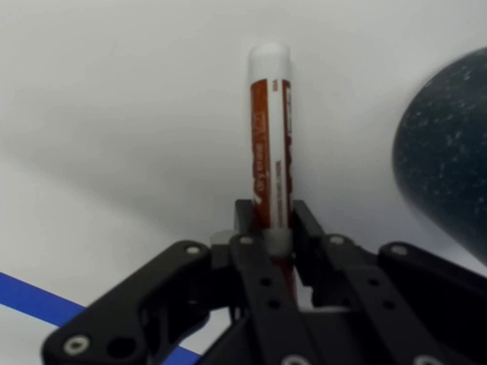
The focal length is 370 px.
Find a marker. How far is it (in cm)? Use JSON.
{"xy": [269, 57], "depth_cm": 16.2}
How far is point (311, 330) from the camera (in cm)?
8.8
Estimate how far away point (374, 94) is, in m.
0.18
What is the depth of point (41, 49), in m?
0.17
